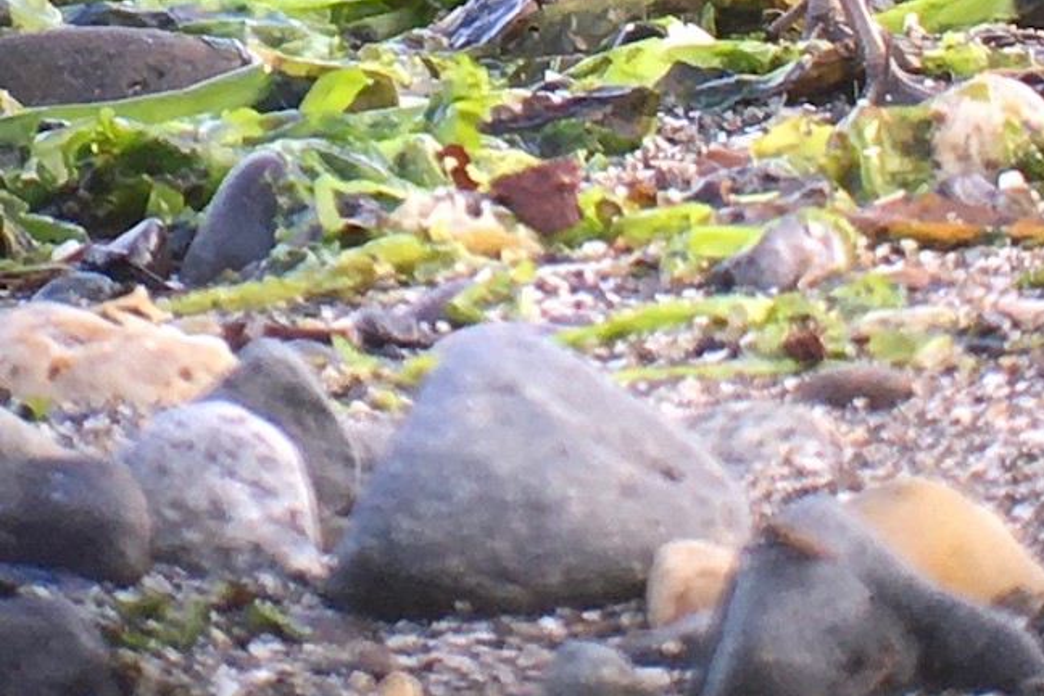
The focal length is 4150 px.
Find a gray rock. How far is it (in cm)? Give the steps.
Position in the image: (526, 488)
Opposite edges: (348, 527), (708, 455)
Size in the image = √((708 - 348)² + (527 - 455)²) = 367 px
Physical size ≈ 3.9 cm
Distance = focal length × physical size / size in the image = 4150 × 3.9 / 367 = 44.1 cm
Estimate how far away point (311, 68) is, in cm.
48.9
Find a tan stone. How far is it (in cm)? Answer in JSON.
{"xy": [954, 542], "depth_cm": 44.9}
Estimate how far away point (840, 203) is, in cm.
46.5
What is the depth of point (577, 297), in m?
0.457
